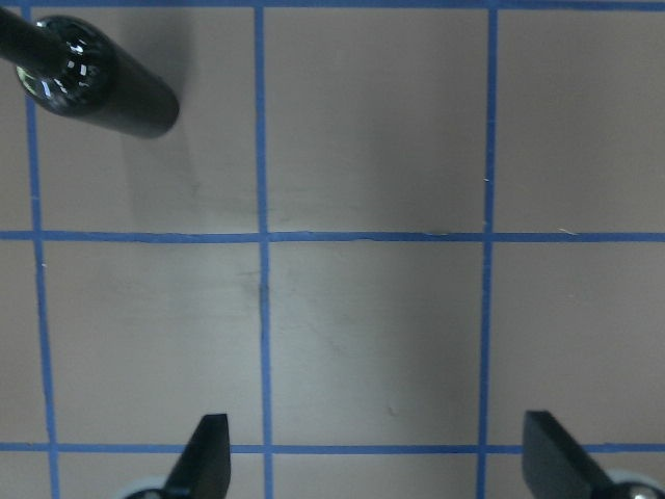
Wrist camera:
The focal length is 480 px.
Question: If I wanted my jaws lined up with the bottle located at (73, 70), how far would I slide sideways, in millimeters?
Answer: 193 mm left.

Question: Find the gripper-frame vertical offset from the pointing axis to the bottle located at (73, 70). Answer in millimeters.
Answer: 163 mm up.

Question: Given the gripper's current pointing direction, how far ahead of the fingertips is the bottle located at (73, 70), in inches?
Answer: 7.4 in.

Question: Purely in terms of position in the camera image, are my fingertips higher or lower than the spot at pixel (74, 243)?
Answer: Lower.

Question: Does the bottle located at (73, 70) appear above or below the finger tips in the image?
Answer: Above.

